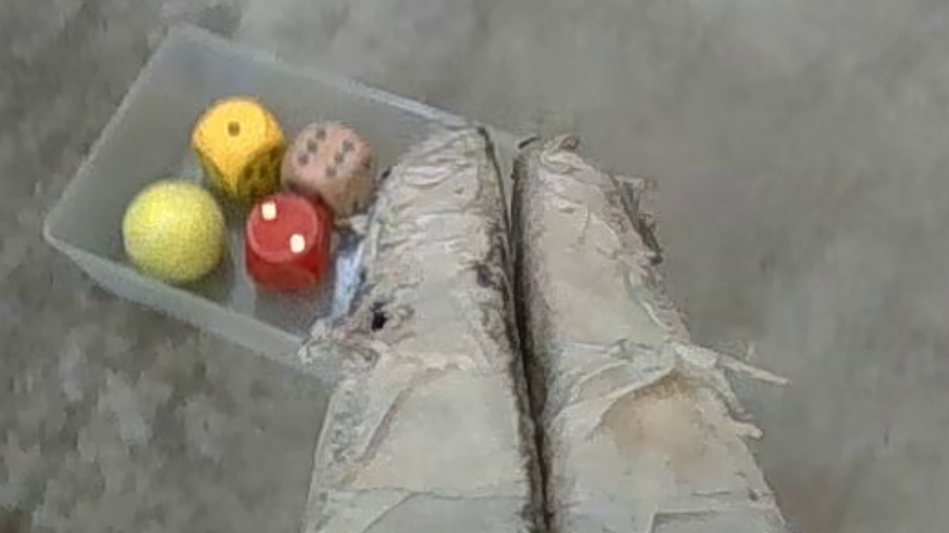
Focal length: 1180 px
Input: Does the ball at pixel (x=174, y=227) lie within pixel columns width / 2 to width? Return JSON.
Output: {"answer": "no"}
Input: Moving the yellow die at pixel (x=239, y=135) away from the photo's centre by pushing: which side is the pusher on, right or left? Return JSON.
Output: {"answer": "right"}
